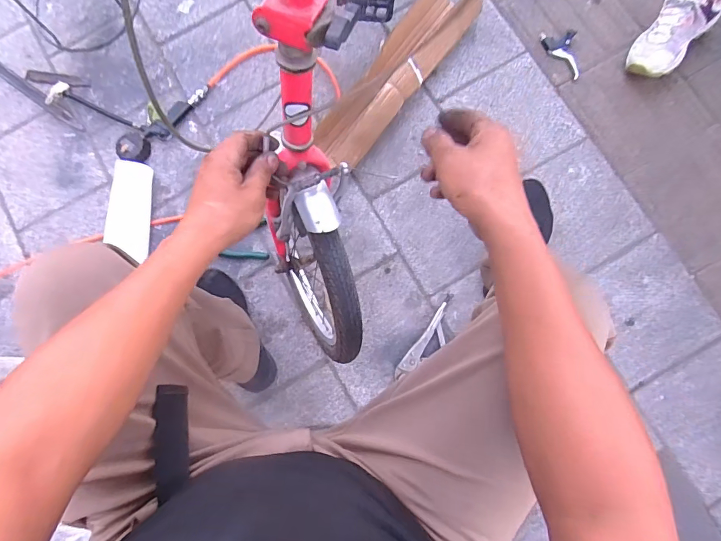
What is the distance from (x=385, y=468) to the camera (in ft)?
1.482

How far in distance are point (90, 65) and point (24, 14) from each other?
224 mm

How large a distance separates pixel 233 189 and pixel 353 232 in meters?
0.506

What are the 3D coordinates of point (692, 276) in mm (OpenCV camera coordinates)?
(684, 13, 860)

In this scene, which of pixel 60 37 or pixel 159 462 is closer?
pixel 159 462

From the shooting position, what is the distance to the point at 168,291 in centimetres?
38.0

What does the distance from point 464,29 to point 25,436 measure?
1.029 m

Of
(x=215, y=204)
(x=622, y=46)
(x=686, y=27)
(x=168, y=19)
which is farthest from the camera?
(x=168, y=19)

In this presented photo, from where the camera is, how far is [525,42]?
94.9 centimetres

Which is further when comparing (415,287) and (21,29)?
(21,29)

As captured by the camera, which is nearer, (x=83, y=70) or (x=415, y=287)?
(x=415, y=287)

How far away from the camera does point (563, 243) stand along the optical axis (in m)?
0.887

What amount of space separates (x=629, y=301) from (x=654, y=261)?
10.1cm

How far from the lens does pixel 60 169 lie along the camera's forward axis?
3.198 ft

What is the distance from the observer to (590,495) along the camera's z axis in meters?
0.284

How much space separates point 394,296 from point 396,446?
48.0 cm

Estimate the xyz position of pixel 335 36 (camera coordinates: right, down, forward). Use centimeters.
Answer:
(-2.2, -20.5, 36.4)

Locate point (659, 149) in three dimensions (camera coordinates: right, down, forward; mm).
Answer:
(635, -257, 887)

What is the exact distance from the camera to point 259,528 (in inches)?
10.32

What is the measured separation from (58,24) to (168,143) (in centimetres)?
44.9

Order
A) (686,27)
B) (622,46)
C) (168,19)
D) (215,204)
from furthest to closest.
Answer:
1. (168,19)
2. (622,46)
3. (686,27)
4. (215,204)

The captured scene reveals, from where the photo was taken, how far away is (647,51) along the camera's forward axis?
84.4cm

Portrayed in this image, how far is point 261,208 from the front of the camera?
456 mm
